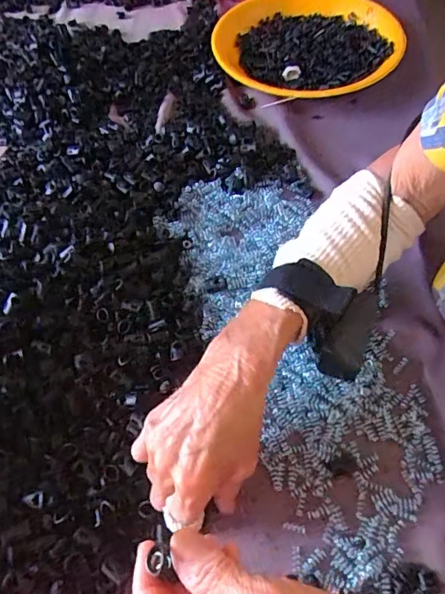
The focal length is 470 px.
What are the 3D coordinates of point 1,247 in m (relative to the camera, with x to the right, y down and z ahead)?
(-0.201, -0.046, 0.432)

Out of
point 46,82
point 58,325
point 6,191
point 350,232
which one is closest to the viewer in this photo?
point 350,232

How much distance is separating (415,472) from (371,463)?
0.033 metres

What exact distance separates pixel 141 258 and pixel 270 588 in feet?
0.963

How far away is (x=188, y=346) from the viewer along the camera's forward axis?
0.410 m

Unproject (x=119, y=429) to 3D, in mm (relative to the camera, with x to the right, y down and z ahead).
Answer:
(-82, 105, 381)

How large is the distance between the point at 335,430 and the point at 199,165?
316 millimetres

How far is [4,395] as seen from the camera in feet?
1.193

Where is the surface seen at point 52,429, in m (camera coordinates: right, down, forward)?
(-0.129, 0.100, 0.365)

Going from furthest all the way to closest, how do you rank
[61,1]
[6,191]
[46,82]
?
[61,1] > [46,82] > [6,191]

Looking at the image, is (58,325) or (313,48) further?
(313,48)

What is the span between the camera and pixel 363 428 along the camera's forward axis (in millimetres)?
370

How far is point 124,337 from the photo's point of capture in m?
0.408

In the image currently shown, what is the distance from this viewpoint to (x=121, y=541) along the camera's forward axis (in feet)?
1.090

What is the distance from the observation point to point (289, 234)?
0.466 metres

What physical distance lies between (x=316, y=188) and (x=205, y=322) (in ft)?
0.670

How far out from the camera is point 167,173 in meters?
0.513

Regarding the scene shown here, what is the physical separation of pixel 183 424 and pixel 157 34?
0.574 metres

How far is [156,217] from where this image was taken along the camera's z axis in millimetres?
485

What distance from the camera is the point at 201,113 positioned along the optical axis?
57.1 cm

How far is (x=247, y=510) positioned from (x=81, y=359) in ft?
0.583

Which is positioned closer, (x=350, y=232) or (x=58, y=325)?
(x=350, y=232)

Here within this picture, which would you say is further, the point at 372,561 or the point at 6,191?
the point at 6,191
